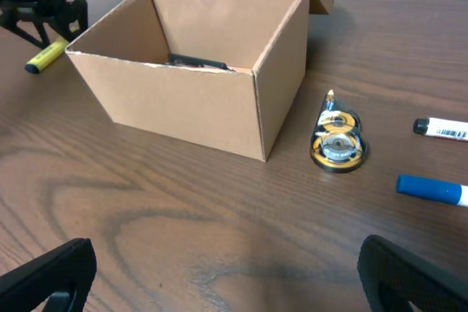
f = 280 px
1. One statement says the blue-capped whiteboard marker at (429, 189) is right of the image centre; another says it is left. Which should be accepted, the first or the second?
the first
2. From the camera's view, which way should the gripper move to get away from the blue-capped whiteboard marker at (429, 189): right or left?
left
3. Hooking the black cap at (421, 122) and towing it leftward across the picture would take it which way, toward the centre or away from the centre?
toward the centre
